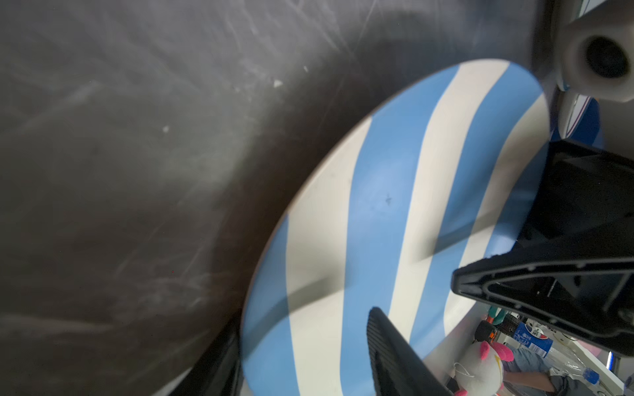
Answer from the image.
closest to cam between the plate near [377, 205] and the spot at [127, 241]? spot at [127, 241]
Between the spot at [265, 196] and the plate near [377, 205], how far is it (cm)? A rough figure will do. 5
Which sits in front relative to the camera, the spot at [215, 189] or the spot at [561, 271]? spot at [215, 189]
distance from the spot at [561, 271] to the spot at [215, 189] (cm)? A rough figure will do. 15
